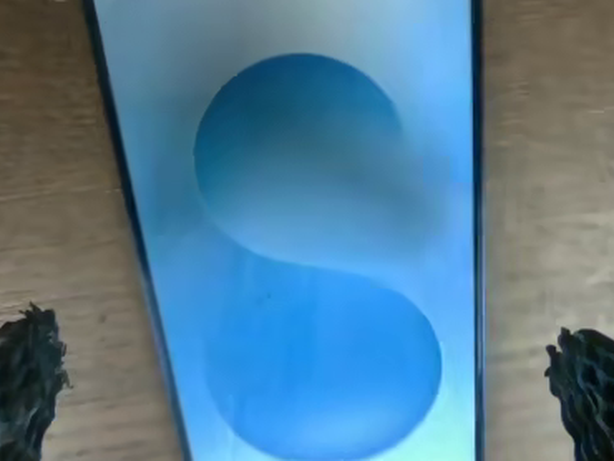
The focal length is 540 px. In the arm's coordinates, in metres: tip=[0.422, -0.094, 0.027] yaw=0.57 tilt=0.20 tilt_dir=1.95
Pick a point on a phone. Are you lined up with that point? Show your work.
Phone: pixel (291, 163)
Spot straight below the gripper: (308, 276)
Error right in the picture ≈ -0.004 m
Error up in the picture ≈ 0.027 m
Picture right, in the arm's axes = (cos(yaw), sin(yaw)) = (cos(0.57), sin(0.57)) = (0.842, 0.540)
Picture up, in the arm's axes = (-sin(yaw), cos(yaw)) = (-0.540, 0.842)
Move = error right × picture right + error up × picture up = -0.004 × (0.842, 0.540) + 0.027 × (-0.540, 0.842) = (-0.018, 0.021) m
Goal = tip + move = (0.422, -0.094) + (-0.018, 0.021) = (0.404, -0.073) m
Length of the move = √((-0.018)² + 0.021²) = 0.028 m
Lined up (within 0.02 m)? 0.028 ≥ 0.02, so no
